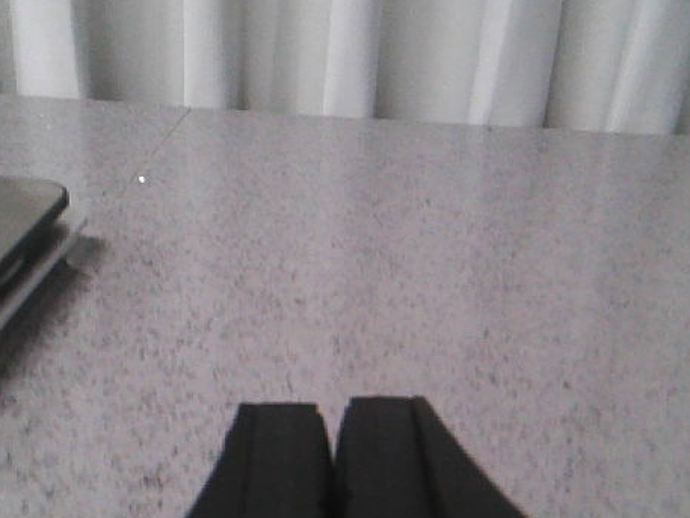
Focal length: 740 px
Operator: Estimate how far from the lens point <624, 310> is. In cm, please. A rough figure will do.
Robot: 38
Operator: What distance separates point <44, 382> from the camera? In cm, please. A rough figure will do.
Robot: 29
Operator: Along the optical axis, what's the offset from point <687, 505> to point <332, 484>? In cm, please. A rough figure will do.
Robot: -16
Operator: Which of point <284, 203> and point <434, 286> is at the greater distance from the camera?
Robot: point <284, 203>
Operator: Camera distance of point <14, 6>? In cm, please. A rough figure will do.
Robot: 66
